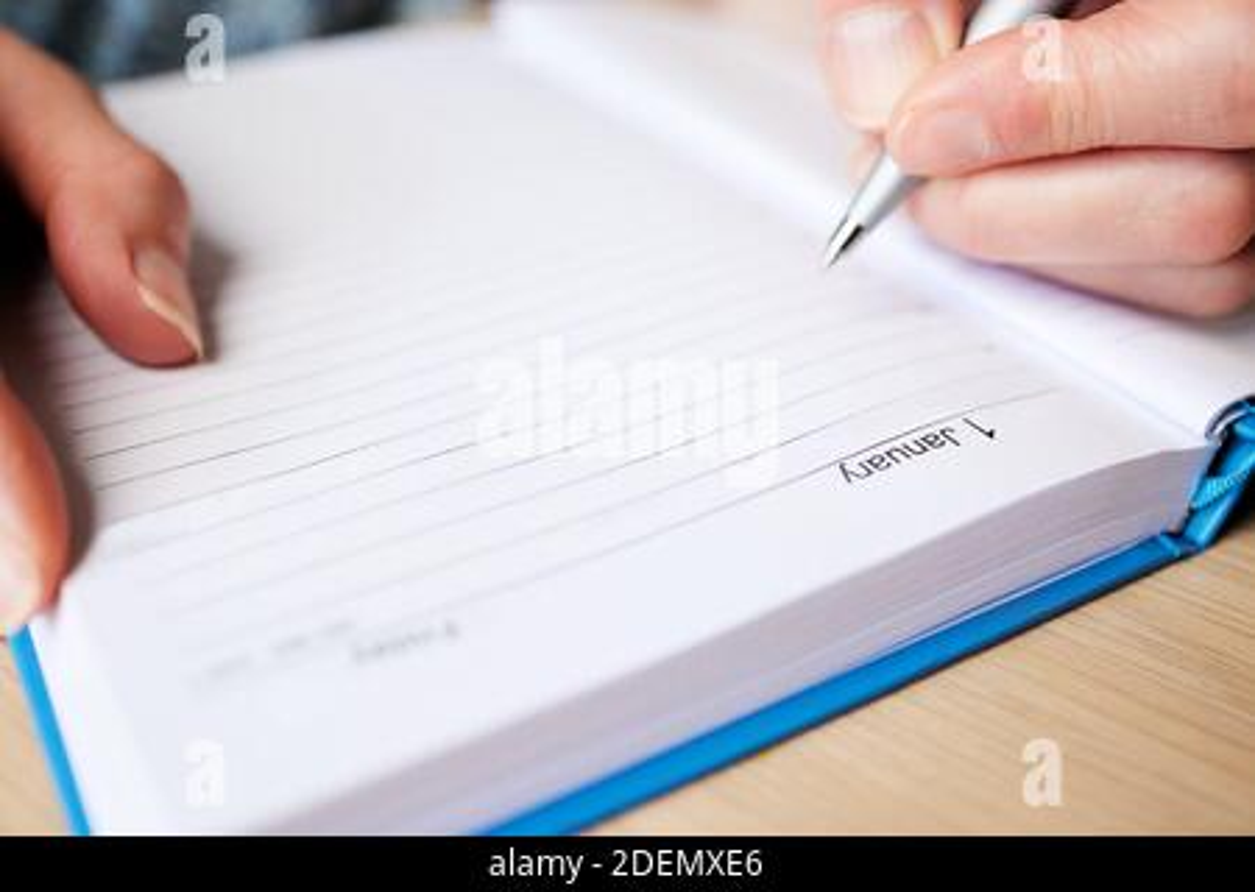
From the camera, how far is the lined page @ (481,427) in mm?
247
